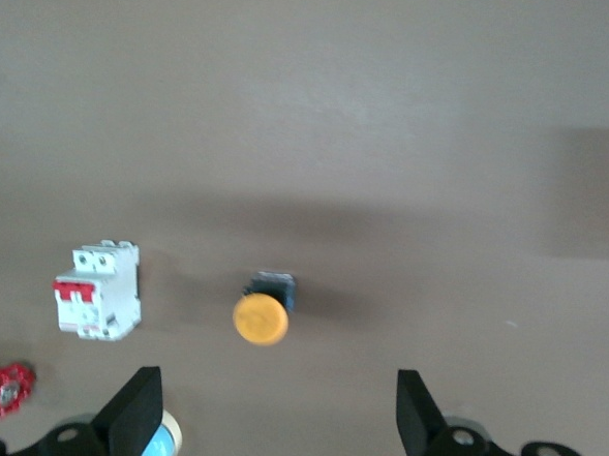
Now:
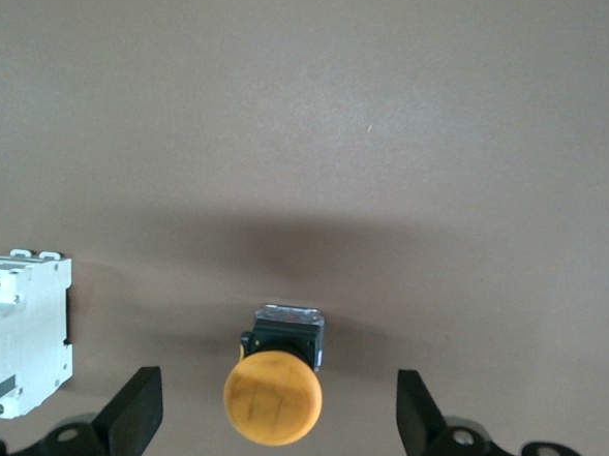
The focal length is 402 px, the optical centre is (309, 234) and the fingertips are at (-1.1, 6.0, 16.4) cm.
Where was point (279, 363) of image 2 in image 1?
[262, 300]
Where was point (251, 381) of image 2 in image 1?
[247, 308]
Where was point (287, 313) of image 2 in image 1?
[271, 276]
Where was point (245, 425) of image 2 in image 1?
[245, 331]
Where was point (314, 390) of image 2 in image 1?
[282, 314]
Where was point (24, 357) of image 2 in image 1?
[118, 303]
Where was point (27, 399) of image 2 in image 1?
[120, 329]
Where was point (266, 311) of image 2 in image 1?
[258, 275]
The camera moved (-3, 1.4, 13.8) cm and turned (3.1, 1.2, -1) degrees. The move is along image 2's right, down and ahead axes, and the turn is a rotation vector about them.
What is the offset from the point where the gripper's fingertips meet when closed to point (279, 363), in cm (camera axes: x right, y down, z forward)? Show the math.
In image 1: (262, 300)
Lens distortion: small
Corrected for the turn = (262, 300) rotated by (-3.1, -1.2, 1) degrees = (252, 322)
Disparity in y = 322 - 363 = -41 px
Pixels from centre = 322 - 234 = 88 px
Depth = (focal length * move down - pixels from centre * move ahead) / disparity = (402 * 1.4 - 88 * 13.8) / (-41) = (562.8 - 1214.4) / (-41) = -651.6 / (-41) = 15.9 cm
Right of the camera = (x - centre x) * depth / focal length = (279 - 309) * 15.9 / 402 = -1.2 cm
Down from the camera = (y - centre y) * depth / focal length = (363 - 234) * 15.9 / 402 = 5.1 cm
Offset = (right, down, depth) - fingertips = (-1.2, 5.1, 15.9) - (-1.1, 6.0, 16.4) = (-0.1, -0.9, -0.5) cm
Between the fingers? yes
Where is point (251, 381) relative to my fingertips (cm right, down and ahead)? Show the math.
In image 1: (247, 308)
Lens distortion: small
Corrected for the turn = (247, 308) rotated by (-3.1, -1.2, 1) degrees = (236, 330)
Disparity in y = 330 - 381 = -51 px
Pixels from centre = 330 - 234 = 96 px
Depth = (focal length * move down - pixels from centre * move ahead) / disparity = (402 * 1.4 - 96 * 13.8) / (-51) = (562.8 - 1324.8) / (-51) = -762 / (-51) = 14.9 cm
Right of the camera = (x - centre x) * depth / focal length = (251 - 309) * 14.9 / 402 = -2.1 cm
Down from the camera = (y - centre y) * depth / focal length = (381 - 234) * 14.9 / 402 = 5.4 cm
Offset = (right, down, depth) - fingertips = (-2.1, 5.4, 14.9) - (-1.1, 6.0, 16.4) = (-1.0, -0.6, -1.5) cm
Between the fingers? yes
